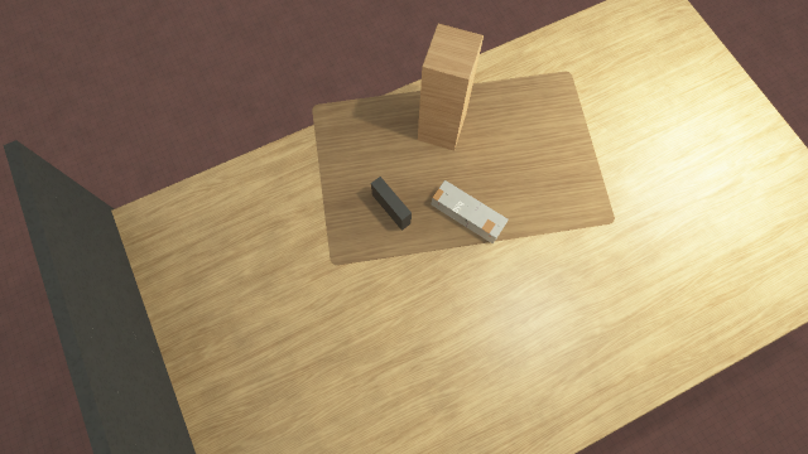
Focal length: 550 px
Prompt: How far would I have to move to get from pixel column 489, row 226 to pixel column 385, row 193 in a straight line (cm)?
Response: 20.6

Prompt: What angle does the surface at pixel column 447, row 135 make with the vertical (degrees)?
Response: 0

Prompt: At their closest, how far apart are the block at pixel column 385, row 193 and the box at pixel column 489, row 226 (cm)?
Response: 5.6

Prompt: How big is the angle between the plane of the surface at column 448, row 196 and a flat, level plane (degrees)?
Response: 0

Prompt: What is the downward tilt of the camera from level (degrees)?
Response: 71

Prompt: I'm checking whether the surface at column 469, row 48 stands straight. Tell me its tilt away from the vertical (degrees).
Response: 90

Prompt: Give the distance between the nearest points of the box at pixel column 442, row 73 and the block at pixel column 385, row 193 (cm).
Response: 13.2

